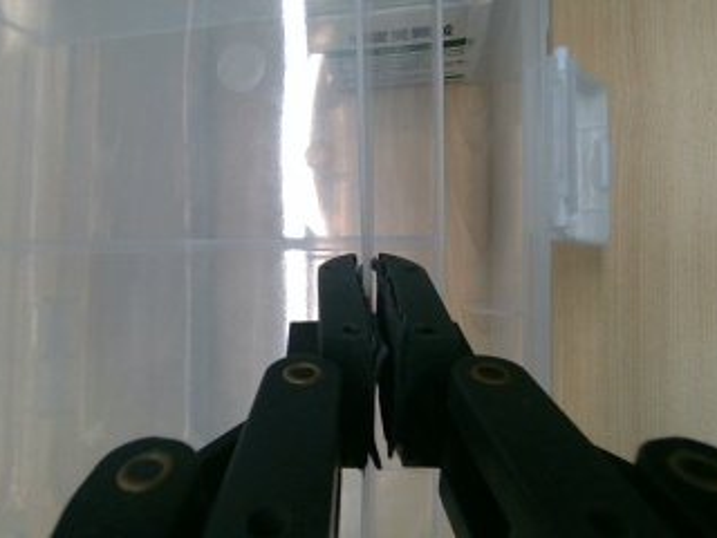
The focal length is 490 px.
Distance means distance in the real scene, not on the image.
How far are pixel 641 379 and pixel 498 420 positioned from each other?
228 mm

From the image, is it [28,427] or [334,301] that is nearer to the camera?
[334,301]

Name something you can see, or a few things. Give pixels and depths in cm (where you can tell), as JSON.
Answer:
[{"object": "tray", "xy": [364, 169], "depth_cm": 27.5}, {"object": "latch", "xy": [581, 162]}]

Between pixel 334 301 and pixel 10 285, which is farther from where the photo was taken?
pixel 10 285

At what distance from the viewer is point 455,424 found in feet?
0.256

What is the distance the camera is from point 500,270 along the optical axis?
0.265m

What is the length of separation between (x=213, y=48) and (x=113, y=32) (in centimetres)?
7.5

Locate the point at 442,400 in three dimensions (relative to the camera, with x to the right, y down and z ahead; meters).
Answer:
(0.014, 0.022, 0.082)

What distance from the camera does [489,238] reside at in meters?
0.267

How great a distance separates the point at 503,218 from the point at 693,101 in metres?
0.107

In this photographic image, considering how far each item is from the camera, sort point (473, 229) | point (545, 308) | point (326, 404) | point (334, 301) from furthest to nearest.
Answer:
point (473, 229) > point (545, 308) > point (334, 301) > point (326, 404)

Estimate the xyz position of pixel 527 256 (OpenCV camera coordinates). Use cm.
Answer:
(5.9, -0.4, 17.7)

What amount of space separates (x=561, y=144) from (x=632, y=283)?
4.77 inches

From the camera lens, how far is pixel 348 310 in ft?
0.301

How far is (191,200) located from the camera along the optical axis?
292 mm

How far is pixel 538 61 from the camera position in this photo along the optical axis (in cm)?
17.6

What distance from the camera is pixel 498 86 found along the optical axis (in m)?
0.269

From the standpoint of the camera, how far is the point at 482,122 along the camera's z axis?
0.885ft
